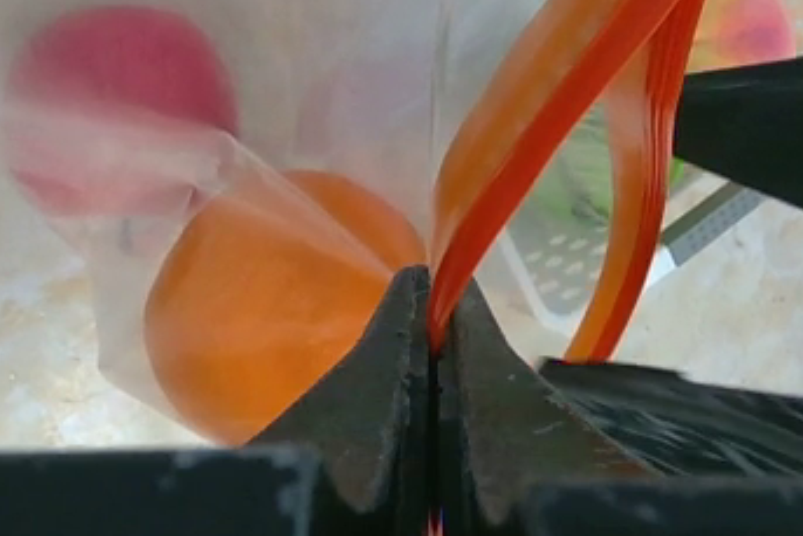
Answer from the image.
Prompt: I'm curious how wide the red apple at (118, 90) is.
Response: 86 millimetres

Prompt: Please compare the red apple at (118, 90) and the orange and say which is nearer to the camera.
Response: The orange

